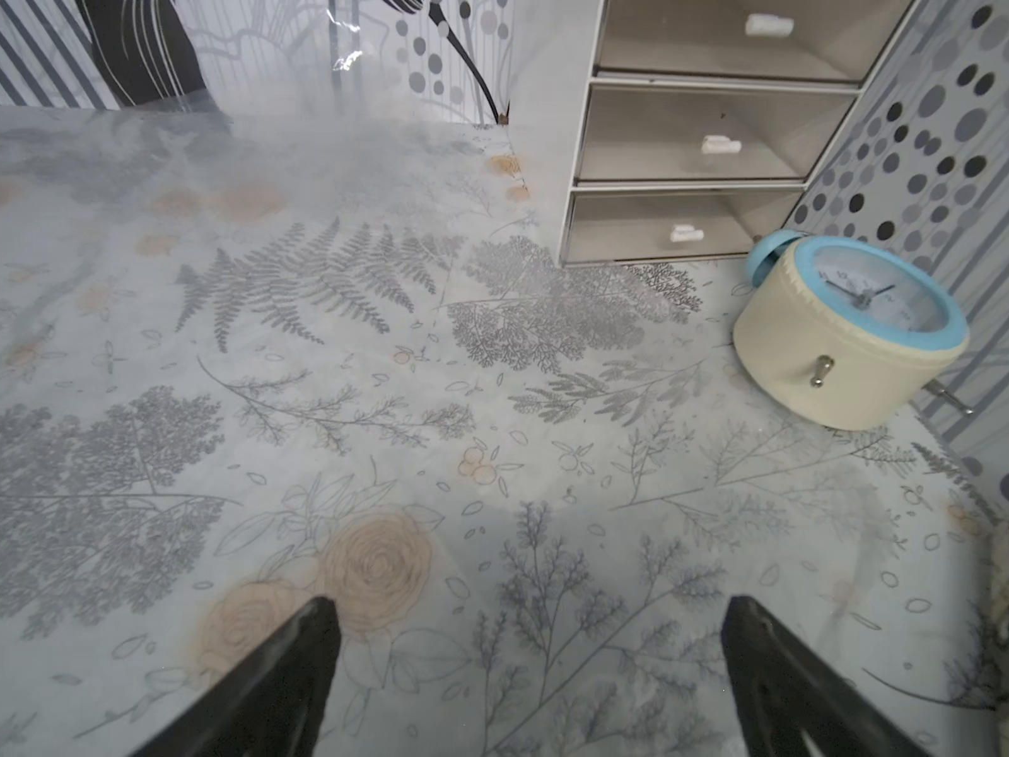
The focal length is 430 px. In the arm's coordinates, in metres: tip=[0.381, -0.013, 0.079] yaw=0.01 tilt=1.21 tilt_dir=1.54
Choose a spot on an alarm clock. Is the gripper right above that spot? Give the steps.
Alarm clock: at (849, 329)
Where the gripper would land: (514, 675)
Error right in the picture ≈ 0.132 m
Error up in the picture ≈ 0.108 m
Picture right, in the arm's axes = (cos(yaw), sin(yaw)) = (cos(0.01), sin(0.01)) = (1.000, 0.010)
Picture up, in the arm's axes = (-sin(yaw), cos(yaw)) = (-0.010, 1.000)
Move = error right × picture right + error up × picture up = 0.132 × (1.000, 0.010) + 0.108 × (-0.010, 1.000) = (0.131, 0.109) m
Goal = tip + move = (0.381, -0.013) + (0.131, 0.109) = (0.512, 0.096) m
Distance to move = √(0.131² + 0.109²) = 0.170 m
Lined up (within 0.02 m)? 0.170 ≥ 0.02, so no
